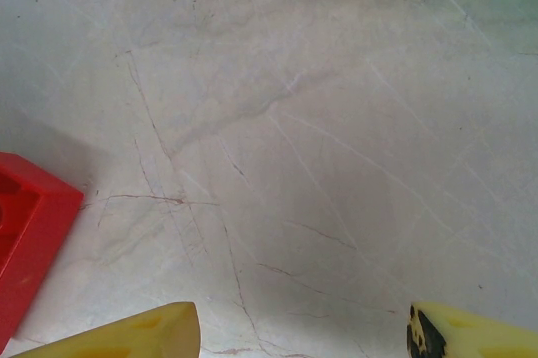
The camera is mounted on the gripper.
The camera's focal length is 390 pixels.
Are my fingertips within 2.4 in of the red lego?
no

